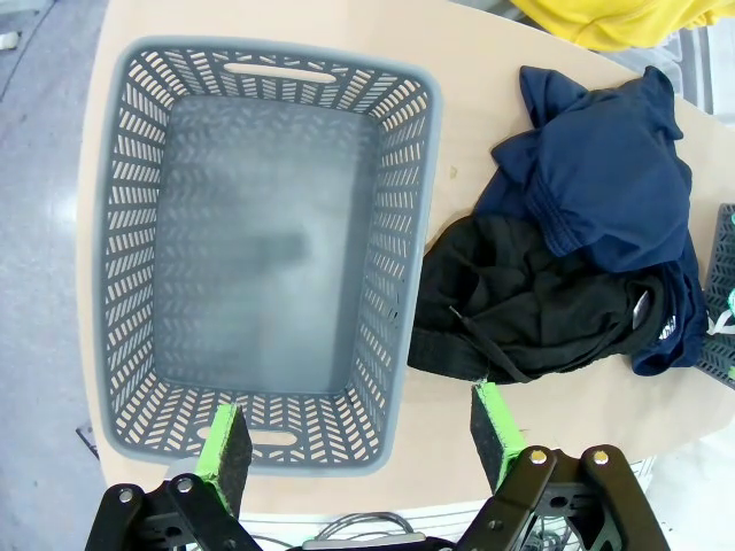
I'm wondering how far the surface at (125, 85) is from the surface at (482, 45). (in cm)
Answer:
34.6 centimeters
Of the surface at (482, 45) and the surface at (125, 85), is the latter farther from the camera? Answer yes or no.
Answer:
No
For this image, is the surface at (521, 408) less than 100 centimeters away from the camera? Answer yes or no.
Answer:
Yes
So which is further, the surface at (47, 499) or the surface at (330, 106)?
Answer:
The surface at (47, 499)
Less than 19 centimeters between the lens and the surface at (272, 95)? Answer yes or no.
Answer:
No
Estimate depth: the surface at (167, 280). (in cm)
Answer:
36.3 centimeters
